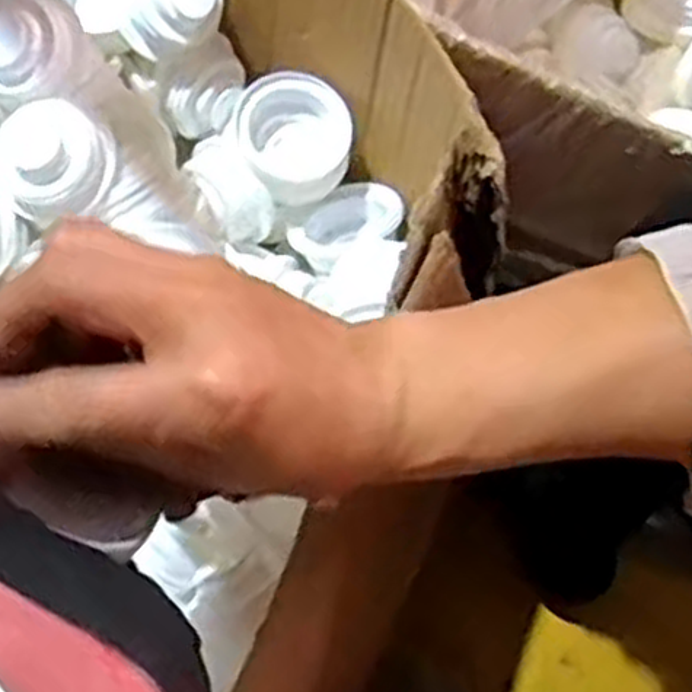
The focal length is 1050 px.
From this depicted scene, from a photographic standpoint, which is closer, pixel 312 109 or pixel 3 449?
pixel 3 449

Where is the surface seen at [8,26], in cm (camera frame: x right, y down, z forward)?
(-19.2, -18.2, 57.3)

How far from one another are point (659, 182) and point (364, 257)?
0.548 feet

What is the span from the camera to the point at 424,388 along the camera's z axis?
335mm

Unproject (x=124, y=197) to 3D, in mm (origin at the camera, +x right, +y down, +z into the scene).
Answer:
(-128, -86, 595)

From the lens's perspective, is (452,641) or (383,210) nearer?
(383,210)

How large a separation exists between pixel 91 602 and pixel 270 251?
0.425 metres

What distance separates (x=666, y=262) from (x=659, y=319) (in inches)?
0.79

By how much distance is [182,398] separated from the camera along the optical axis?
10.91 inches

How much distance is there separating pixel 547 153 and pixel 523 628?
0.395m

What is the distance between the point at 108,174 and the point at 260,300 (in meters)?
0.322

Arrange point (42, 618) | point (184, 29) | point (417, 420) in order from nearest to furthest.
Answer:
1. point (42, 618)
2. point (417, 420)
3. point (184, 29)

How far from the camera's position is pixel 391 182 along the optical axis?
0.660m

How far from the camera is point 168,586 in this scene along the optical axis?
54.2 centimetres

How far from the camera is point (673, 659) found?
2.702 ft

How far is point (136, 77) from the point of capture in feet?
2.112

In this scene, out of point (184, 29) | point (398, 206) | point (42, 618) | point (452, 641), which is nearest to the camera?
point (42, 618)

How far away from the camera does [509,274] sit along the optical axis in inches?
27.96

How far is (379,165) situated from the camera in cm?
66.4

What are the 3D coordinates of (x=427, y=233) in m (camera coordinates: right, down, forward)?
(0.039, -0.055, 0.513)

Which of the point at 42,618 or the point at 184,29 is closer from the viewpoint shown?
the point at 42,618

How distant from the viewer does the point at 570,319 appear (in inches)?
13.75

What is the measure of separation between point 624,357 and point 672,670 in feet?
1.816
